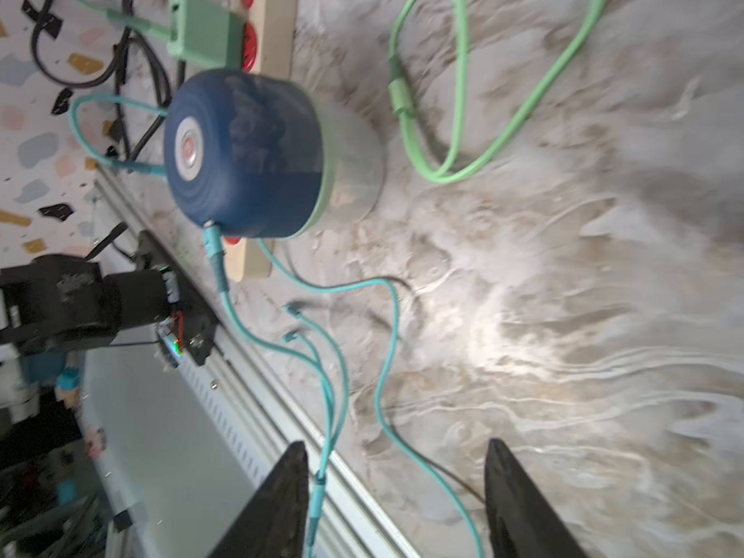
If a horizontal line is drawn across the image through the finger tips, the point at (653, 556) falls below it.
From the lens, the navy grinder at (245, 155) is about 171 mm away.
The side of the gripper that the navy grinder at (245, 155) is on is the left.
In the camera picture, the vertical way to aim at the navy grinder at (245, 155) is up.
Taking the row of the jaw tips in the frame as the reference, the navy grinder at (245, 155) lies above it.
